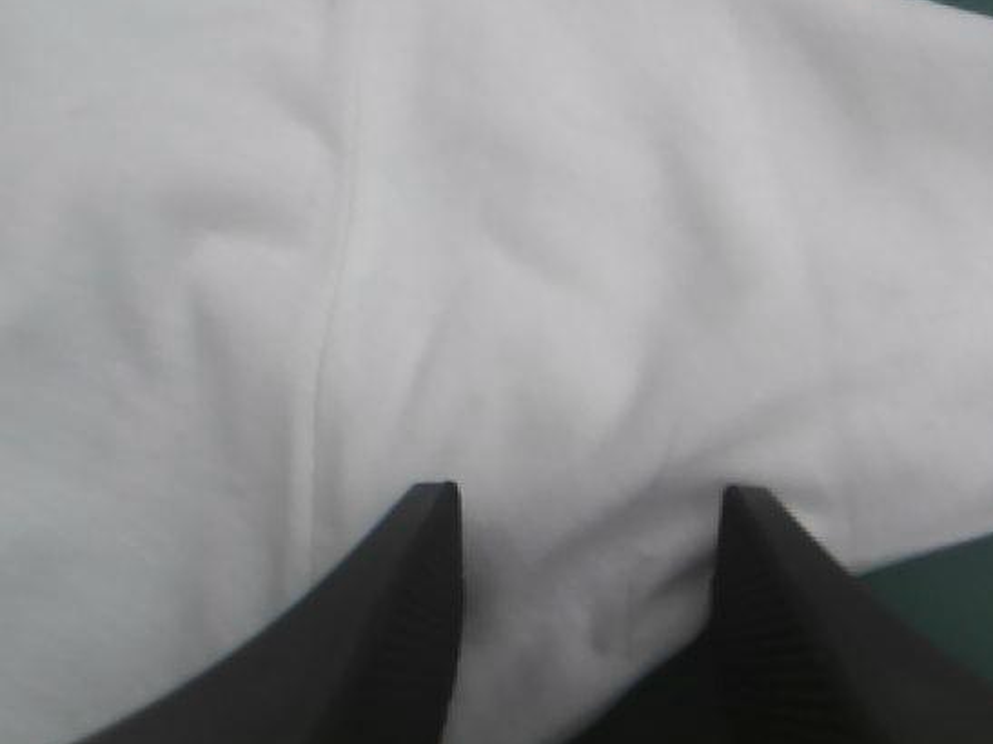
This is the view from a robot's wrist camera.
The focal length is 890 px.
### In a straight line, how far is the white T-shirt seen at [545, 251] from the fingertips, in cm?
4.4

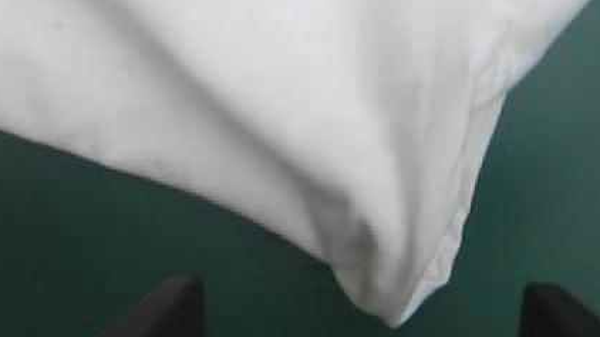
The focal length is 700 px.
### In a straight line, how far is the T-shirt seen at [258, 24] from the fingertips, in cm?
9.7

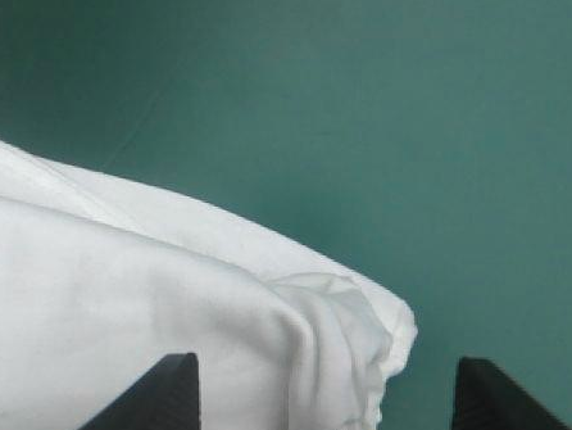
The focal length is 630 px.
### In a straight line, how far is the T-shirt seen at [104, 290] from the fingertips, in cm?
7.3

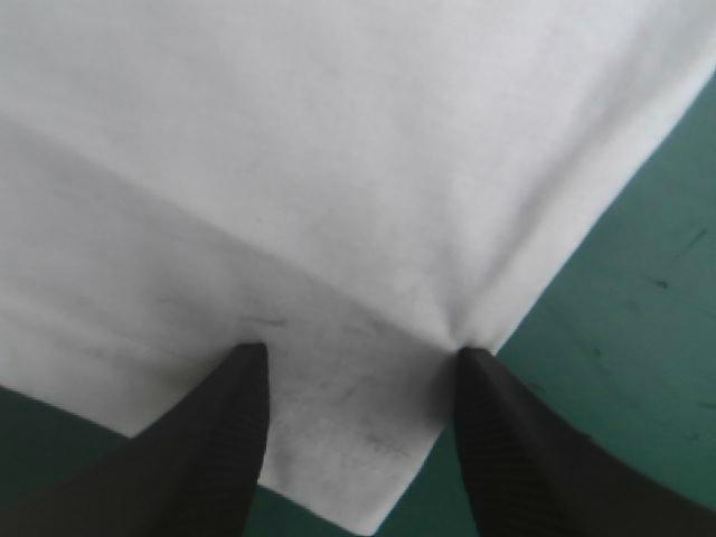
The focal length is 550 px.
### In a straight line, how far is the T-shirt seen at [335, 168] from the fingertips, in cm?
5.2

